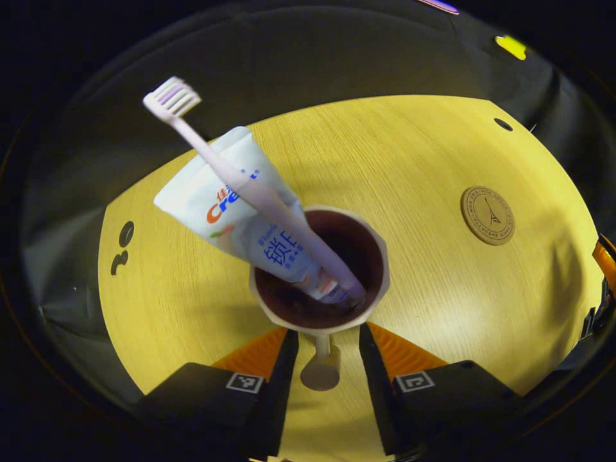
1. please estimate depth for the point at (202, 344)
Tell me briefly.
15.9 cm or so.
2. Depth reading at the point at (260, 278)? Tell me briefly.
Its depth is about 10.0 cm.
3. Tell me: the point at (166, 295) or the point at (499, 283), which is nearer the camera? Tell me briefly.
Looks like the point at (499, 283).
